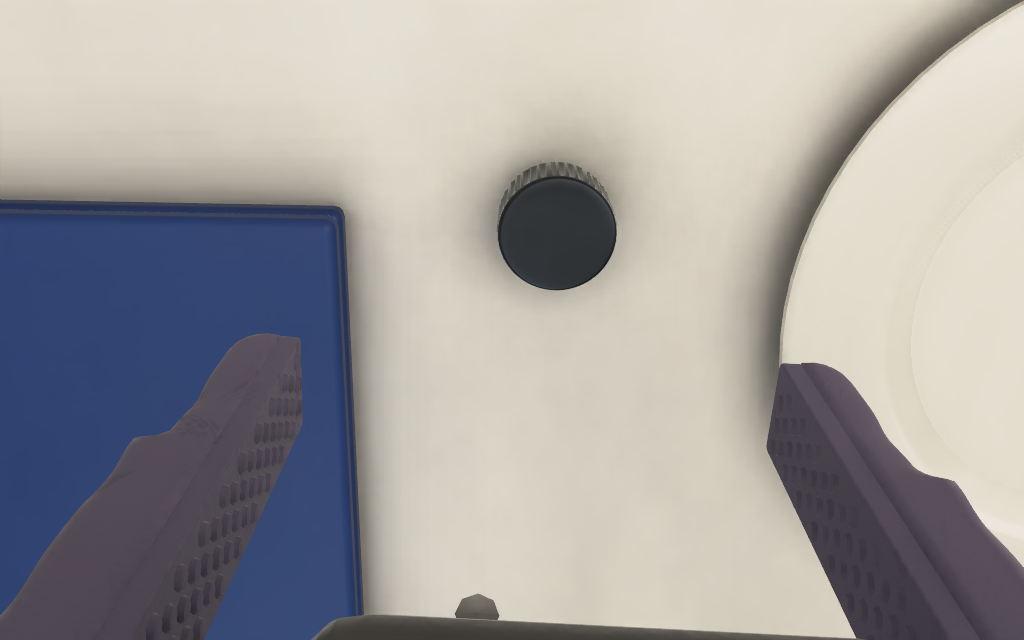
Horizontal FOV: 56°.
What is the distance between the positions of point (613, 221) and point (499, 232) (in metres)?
0.03

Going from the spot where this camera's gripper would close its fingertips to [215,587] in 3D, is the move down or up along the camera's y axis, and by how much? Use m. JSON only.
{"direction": "down", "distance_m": 0.021}

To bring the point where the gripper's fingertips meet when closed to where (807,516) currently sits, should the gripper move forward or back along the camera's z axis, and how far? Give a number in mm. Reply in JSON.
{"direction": "back", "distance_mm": 22}

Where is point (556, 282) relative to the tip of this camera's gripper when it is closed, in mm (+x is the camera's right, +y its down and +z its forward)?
(8, -23, 94)

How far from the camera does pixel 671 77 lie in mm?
260

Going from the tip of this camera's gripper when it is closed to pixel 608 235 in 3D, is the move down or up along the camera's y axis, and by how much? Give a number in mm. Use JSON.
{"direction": "up", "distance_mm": 35}

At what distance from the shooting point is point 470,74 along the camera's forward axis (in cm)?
26.0

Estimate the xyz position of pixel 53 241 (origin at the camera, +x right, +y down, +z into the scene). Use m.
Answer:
(-0.122, -0.021, 0.258)

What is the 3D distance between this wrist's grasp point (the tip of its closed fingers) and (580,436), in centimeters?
13.5

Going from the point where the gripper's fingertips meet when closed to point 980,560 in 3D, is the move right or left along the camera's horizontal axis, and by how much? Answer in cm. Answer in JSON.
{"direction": "right", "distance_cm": 4.9}

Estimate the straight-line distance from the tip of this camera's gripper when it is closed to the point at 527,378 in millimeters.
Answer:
125

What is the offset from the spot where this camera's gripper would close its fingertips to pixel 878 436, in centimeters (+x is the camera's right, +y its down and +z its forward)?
(4.9, 0.4, -2.7)

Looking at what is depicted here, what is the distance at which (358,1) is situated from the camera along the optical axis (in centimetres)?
25.3

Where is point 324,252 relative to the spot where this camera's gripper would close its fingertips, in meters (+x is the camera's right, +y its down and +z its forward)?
(-0.054, -0.031, 0.091)

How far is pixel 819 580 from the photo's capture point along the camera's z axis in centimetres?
31.9

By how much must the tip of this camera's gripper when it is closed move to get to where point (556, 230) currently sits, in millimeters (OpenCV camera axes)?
(7, -36, 89)

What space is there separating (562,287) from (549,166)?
0.03 m

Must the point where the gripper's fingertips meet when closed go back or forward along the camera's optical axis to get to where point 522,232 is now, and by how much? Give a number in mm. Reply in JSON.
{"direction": "forward", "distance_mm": 89}

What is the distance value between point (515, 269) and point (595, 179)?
0.03m

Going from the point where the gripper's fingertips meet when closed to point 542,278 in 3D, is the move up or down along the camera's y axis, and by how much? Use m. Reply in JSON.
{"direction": "up", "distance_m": 0.024}
